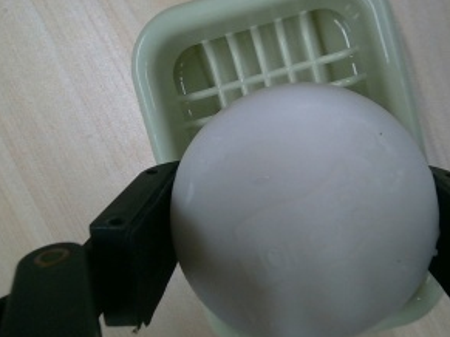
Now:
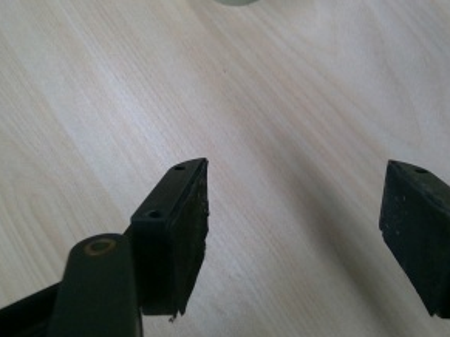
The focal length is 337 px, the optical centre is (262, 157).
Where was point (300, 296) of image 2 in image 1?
out of view
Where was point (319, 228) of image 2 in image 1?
out of view
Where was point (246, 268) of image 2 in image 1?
out of view
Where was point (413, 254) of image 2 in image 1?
on the gripper
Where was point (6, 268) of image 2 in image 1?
out of view
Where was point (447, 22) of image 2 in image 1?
out of view
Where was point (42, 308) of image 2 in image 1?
on the gripper
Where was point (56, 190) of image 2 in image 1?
out of view
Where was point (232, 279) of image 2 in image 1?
out of view
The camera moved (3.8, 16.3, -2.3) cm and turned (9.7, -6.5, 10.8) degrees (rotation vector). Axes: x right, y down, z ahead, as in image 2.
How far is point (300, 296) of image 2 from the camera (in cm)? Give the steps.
Same point in image 1: out of view, so can't triangulate
Depth ~ 15.2 cm
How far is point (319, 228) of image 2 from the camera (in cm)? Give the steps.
Same point in image 1: out of view, so can't triangulate
Depth ~ 15.2 cm
